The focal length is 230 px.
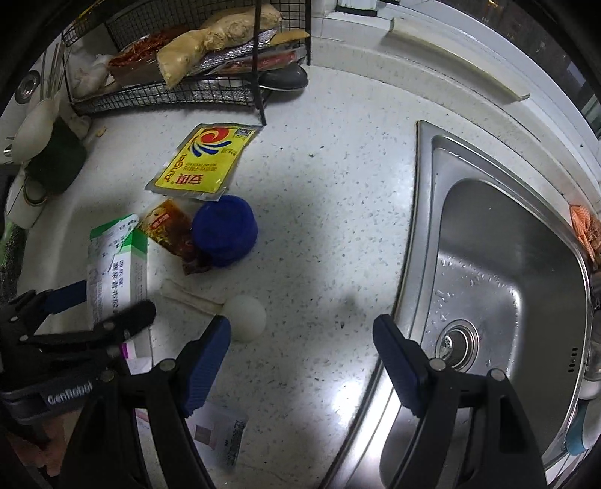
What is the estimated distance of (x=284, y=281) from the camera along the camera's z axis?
0.145m

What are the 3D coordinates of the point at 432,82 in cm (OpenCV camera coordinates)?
(15.9, -21.3, 18.2)

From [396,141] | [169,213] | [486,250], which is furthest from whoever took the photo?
[486,250]

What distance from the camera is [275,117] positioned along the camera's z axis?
18.8cm

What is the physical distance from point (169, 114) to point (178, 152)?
9.8 centimetres

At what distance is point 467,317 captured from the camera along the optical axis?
319 millimetres

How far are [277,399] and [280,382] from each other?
12 mm

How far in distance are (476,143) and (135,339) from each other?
0.383m

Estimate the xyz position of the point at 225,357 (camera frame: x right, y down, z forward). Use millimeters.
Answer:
(-49, 64, 130)

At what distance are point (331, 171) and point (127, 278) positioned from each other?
16.7cm

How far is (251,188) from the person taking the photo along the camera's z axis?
165mm

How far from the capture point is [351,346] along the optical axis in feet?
0.438

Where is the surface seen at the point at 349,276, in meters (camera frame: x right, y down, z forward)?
(0.031, 0.012, 0.147)

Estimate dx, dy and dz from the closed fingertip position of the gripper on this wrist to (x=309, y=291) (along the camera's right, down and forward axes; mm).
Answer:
(4, -15, 14)

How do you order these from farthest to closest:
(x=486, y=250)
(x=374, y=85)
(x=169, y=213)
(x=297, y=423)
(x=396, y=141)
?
1. (x=486, y=250)
2. (x=374, y=85)
3. (x=396, y=141)
4. (x=169, y=213)
5. (x=297, y=423)

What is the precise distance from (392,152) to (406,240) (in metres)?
0.085

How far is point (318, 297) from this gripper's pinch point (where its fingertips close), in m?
0.020

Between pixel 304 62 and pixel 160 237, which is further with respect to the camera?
pixel 304 62

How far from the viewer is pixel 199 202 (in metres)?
0.161

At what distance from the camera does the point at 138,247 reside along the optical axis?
135 millimetres

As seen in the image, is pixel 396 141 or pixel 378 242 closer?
pixel 378 242

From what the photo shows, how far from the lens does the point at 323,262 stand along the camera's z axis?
149 millimetres

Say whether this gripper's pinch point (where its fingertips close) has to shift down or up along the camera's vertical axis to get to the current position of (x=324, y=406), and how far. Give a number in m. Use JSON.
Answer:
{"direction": "down", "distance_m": 0.057}

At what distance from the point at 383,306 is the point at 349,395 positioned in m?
0.062

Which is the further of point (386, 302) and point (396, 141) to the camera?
point (396, 141)

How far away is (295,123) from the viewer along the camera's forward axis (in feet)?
0.609

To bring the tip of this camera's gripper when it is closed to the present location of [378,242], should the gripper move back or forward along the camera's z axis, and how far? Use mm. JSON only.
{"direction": "forward", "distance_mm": 24}
